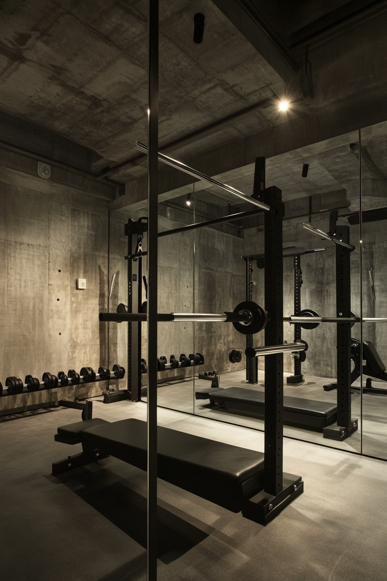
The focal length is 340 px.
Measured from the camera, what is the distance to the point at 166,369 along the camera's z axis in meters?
4.79

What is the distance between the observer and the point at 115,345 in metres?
5.71

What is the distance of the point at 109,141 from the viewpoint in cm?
459

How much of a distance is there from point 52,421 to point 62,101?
3.67 meters

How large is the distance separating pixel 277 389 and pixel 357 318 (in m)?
1.65

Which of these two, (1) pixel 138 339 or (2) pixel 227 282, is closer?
(2) pixel 227 282

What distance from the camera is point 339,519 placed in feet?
6.64

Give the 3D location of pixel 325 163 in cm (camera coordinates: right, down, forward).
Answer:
(142, -137, 369)

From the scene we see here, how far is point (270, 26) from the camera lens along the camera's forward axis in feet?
9.75

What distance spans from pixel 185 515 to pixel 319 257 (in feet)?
8.94

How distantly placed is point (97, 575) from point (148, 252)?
5.03 feet

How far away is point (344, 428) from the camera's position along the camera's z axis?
335 cm

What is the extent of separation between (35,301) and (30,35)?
299 centimetres

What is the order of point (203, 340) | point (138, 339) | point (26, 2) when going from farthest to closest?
point (138, 339), point (203, 340), point (26, 2)

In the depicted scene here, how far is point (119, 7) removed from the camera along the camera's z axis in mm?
2590

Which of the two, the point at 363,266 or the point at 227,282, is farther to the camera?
the point at 227,282

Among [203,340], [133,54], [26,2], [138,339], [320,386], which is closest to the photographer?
[26,2]

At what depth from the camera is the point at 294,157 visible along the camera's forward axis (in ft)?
13.0

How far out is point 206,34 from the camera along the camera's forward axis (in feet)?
9.21

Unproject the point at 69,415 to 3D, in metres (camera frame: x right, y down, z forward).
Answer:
(-1.57, 1.58, 4.33)

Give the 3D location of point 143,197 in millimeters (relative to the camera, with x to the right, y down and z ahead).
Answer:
(-777, -1450, 5320)

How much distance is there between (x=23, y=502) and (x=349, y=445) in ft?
9.01

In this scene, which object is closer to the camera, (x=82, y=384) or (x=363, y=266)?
(x=363, y=266)
